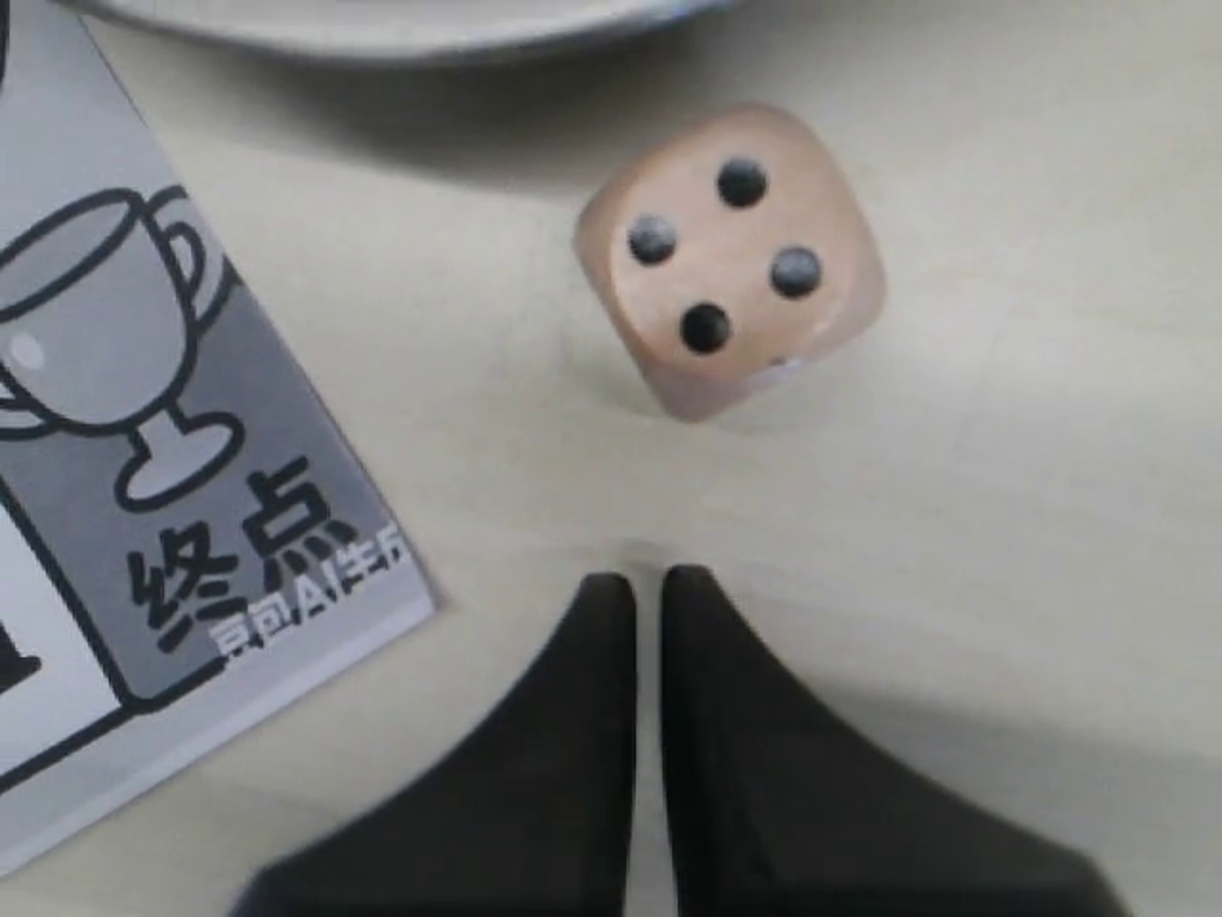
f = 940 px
**Question:** What distance separates the die at 736,256 from the camera?
**Answer:** 103 mm from the camera.

**Question:** Determine whether the die at 736,256 is narrower than 47 mm. (yes/no)
**Answer:** yes

**Question:** How much distance lies between the cup drawing at 172,476 and the die at 736,256, point to point?
**Answer:** Roughly 90 mm.

**Question:** How far into the scene is the cup drawing at 172,476, counting from the camera?
**Answer:** About 140 mm from the camera.

